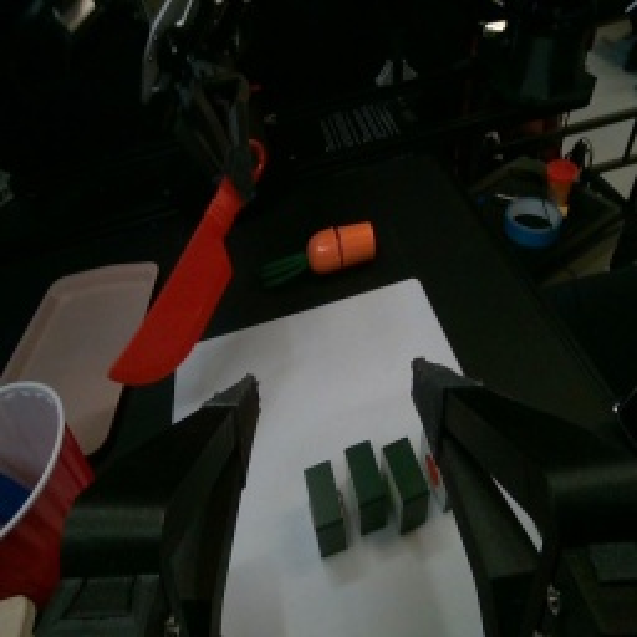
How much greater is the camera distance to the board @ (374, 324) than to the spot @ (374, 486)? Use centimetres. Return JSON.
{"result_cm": 13}
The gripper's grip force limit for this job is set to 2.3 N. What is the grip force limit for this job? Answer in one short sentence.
The grip force limit is 2.3 N.
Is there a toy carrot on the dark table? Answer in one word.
Yes
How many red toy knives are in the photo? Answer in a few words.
One red knife.
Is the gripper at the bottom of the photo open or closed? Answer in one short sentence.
The gripper is open.
